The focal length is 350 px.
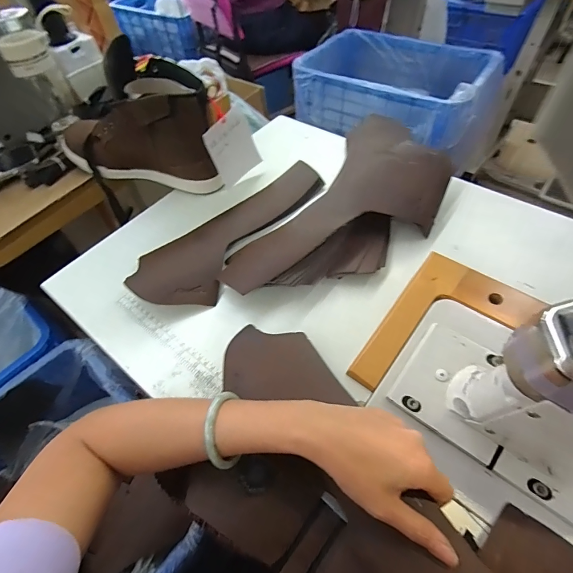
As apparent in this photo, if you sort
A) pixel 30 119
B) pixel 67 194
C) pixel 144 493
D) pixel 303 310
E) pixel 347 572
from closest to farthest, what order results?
pixel 347 572, pixel 303 310, pixel 144 493, pixel 67 194, pixel 30 119

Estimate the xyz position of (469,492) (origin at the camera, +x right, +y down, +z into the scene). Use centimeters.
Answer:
(16.0, 18.2, 31.4)

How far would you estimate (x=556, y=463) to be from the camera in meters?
0.302

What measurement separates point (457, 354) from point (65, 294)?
0.491 metres

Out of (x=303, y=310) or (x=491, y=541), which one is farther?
(x=303, y=310)

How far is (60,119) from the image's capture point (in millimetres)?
606

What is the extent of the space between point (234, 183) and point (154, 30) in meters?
1.581

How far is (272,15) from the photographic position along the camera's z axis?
1.273 meters

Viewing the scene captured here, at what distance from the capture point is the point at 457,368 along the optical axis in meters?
0.355

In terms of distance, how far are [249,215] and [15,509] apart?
406mm

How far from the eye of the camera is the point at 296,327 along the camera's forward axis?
1.339 feet

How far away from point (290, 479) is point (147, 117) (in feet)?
1.493

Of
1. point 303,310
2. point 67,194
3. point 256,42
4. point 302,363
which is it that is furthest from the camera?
point 256,42

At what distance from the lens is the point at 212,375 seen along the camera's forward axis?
1.258 feet

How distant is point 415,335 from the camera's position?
38.6 centimetres

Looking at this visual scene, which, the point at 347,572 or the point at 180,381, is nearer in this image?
the point at 347,572

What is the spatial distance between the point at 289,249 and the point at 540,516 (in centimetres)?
34.8

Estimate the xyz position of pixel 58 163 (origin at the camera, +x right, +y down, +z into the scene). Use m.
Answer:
(-0.383, -0.205, 0.564)

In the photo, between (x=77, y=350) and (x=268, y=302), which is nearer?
(x=268, y=302)

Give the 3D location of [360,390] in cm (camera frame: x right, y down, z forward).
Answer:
(7.7, 11.0, 36.8)

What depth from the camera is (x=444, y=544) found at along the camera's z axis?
253 millimetres

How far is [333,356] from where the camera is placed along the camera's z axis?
38.9cm

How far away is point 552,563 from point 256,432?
9.82 inches
